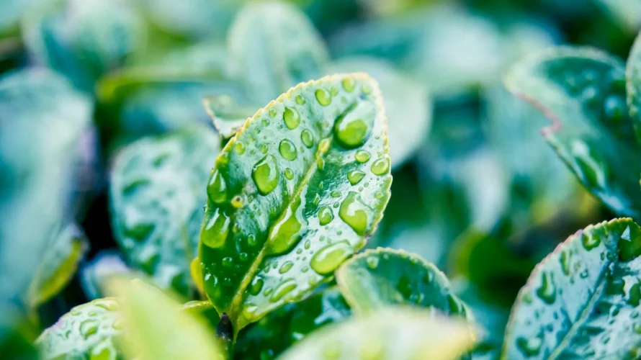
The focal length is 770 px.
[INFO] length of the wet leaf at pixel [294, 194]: 2.9 centimetres.
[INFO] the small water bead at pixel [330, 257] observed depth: 8.0 centimetres.
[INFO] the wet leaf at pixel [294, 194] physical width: 1.8 centimetres.
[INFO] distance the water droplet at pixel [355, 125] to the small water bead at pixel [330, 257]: 1.4 centimetres.
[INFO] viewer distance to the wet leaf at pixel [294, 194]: 8.2 centimetres.
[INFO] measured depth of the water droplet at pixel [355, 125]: 8.3 centimetres.
